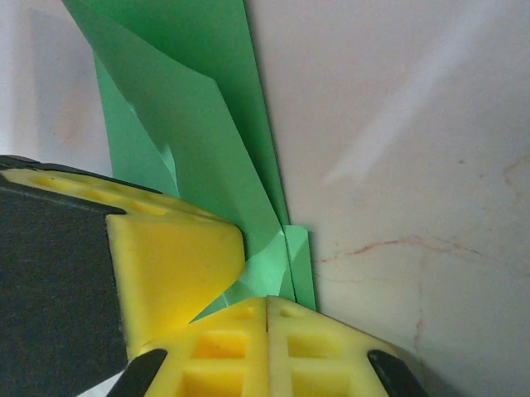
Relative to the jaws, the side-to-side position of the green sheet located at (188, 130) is 2.6 centimeters left.
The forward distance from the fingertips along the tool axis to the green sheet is 3.4 centimeters.
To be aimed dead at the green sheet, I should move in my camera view up.
